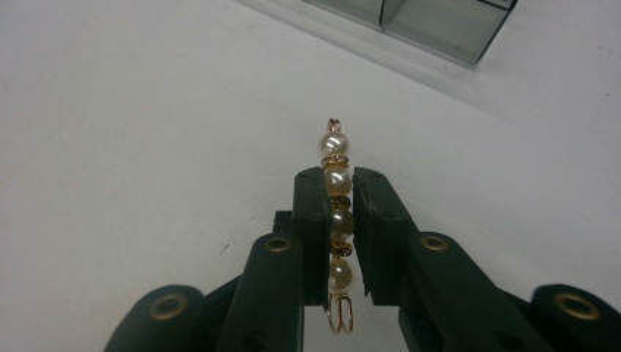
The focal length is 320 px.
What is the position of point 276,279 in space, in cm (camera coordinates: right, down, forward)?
(-0.6, 2.0, 6.1)

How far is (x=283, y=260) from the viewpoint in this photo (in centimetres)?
6.6

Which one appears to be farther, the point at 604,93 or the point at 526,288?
the point at 604,93

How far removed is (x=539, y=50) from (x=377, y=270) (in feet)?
0.635

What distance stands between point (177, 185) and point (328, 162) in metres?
0.093

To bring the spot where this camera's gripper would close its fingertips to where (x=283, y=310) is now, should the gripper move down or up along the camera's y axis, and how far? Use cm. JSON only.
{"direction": "down", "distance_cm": 1.6}

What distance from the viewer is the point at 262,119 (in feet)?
0.587

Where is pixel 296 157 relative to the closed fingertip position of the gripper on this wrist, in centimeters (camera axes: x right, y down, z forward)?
(-1.6, -1.6, 5.5)

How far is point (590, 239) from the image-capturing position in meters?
0.144

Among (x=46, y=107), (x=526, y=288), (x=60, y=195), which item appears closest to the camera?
(x=526, y=288)

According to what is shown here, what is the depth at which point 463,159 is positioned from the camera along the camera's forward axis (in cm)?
16.3

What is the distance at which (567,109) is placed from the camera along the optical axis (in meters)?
0.173

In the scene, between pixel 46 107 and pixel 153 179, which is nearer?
pixel 153 179

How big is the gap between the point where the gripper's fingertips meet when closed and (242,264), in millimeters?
62

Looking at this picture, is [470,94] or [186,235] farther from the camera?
[470,94]

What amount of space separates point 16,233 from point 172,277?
0.085 metres

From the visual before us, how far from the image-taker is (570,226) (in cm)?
14.7

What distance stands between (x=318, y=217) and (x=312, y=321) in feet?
0.209

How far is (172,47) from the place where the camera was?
20.5cm

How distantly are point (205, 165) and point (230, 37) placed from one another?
93 millimetres

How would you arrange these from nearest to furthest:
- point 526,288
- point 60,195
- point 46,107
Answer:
point 526,288 < point 60,195 < point 46,107

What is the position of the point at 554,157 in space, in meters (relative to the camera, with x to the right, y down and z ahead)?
(0.125, -0.009, 0.162)

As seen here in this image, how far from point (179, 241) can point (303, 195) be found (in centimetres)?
9.2

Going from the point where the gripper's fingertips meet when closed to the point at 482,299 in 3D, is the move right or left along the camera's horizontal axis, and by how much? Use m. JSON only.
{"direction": "right", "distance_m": 0.021}

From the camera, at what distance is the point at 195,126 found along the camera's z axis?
0.179 m

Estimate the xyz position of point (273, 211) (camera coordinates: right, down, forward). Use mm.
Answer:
(-18, 18, 156)

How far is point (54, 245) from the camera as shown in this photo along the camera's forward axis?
153mm
